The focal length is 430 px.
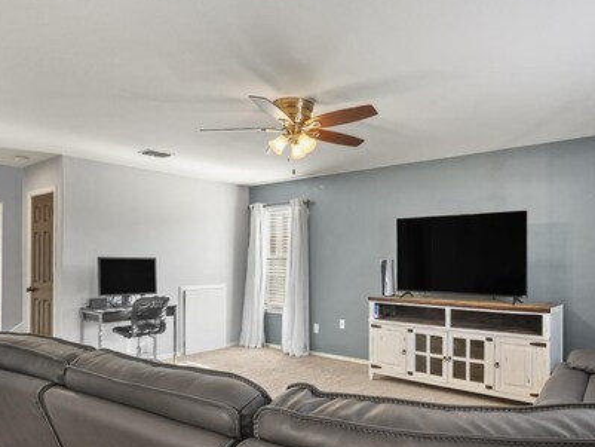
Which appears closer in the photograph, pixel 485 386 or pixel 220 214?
pixel 485 386

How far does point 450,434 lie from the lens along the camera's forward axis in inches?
30.2

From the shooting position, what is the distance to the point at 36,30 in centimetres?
236

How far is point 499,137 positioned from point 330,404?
3585 mm

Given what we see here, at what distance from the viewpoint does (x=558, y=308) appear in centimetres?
359

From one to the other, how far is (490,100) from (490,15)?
43.6 inches

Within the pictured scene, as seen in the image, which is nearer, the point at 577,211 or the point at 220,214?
the point at 577,211

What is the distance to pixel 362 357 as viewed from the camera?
5.22 meters

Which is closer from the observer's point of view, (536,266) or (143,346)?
(536,266)

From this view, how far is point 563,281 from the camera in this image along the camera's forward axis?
150 inches

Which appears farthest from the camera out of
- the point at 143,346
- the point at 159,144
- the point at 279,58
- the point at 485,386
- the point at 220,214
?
the point at 220,214

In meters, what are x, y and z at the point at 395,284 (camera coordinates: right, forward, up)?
(1.12, 4.77, -0.69)

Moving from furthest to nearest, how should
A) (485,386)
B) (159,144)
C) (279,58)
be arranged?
(159,144)
(485,386)
(279,58)

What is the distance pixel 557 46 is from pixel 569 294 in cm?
254

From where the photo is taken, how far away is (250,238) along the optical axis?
653cm

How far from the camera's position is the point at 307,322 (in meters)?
5.78

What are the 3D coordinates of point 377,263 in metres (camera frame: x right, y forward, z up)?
(1.00, 5.21, -0.50)

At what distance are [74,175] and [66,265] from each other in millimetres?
972

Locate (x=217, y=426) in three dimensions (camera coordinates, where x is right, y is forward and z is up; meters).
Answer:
(-0.18, 0.99, -0.47)

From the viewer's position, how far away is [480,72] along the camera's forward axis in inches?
99.4

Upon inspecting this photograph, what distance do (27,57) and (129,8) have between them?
919 millimetres

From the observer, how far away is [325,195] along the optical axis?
5.82 meters

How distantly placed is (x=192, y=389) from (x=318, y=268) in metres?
4.79
